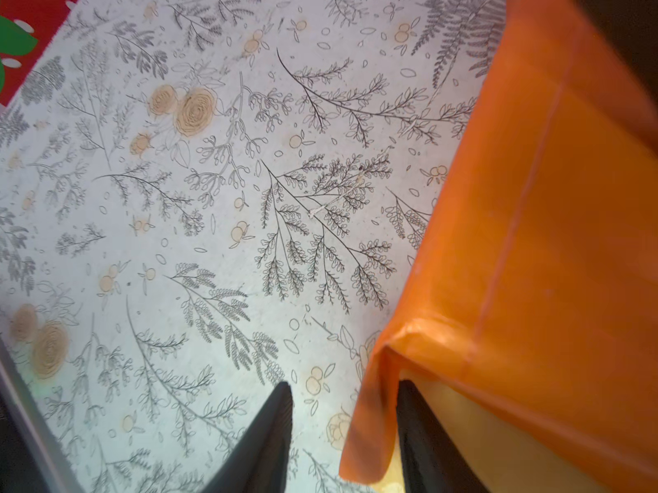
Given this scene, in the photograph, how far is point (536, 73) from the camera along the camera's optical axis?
0.235ft

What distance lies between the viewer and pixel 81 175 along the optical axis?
254 mm

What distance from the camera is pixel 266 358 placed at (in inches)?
6.49

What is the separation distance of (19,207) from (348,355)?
1.098ft

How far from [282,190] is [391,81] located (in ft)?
0.31

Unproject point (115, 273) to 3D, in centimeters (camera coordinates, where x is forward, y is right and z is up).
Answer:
(21.7, -16.0, -1.9)

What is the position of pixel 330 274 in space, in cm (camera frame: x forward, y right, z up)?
(16.2, 0.1, -1.5)

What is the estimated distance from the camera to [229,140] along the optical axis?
207 mm

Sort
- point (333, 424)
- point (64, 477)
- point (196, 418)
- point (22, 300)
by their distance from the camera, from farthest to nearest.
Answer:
point (22, 300) > point (64, 477) > point (196, 418) > point (333, 424)

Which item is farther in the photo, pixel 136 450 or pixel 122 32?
pixel 122 32

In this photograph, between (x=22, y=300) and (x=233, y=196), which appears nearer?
(x=233, y=196)

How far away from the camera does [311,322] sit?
0.16 meters

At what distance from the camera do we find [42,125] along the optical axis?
0.951 ft

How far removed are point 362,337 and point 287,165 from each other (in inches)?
4.45

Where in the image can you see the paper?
[595, 255]

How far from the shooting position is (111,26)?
287 millimetres

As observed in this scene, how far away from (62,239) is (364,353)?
26.7 cm

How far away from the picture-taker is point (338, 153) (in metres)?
0.17
